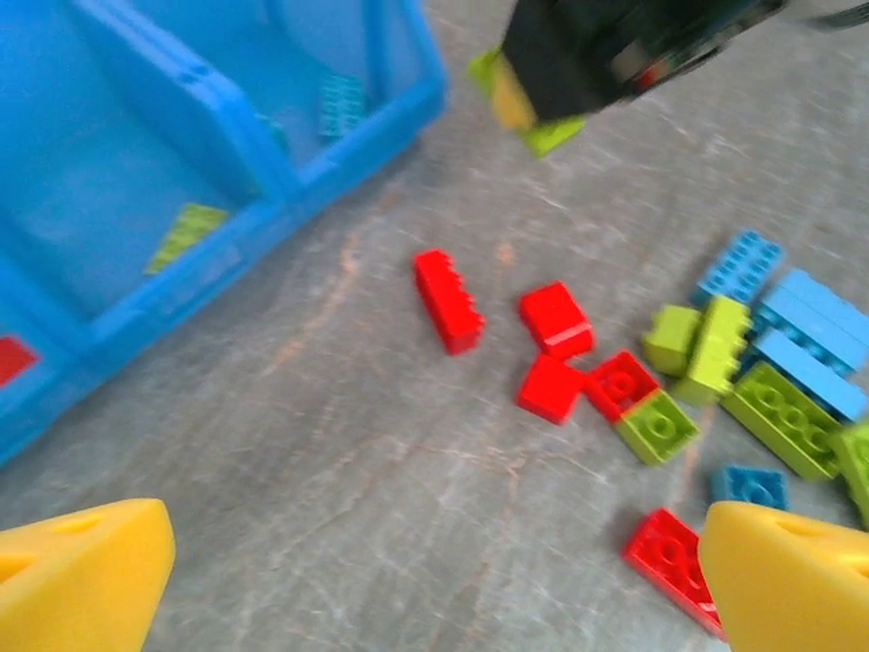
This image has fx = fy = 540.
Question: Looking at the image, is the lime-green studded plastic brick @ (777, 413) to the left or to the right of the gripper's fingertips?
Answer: Right.

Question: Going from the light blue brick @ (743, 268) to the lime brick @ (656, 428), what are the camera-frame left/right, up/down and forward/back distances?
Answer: Left by 0.078 meters, down by 0.099 meters, back by 0.043 meters.

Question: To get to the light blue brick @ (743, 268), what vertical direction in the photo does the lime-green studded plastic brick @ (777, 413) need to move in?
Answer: Up.

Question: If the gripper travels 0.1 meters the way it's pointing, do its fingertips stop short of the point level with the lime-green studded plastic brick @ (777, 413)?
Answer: Yes.

